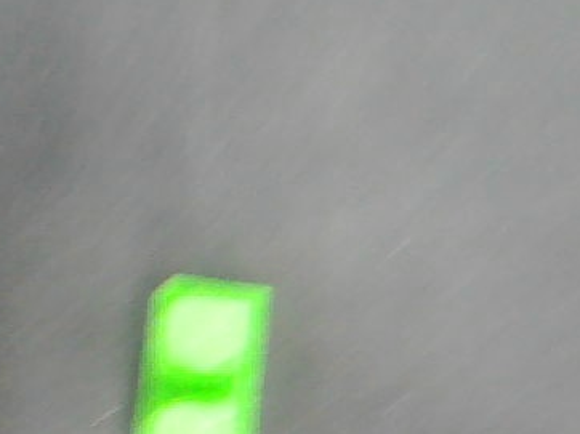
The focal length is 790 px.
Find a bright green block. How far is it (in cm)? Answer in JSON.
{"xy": [201, 388], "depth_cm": 25.3}
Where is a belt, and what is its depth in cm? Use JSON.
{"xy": [545, 220], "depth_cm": 26.9}
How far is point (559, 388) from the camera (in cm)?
26.6
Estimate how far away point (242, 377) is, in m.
0.251
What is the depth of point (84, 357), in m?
0.267
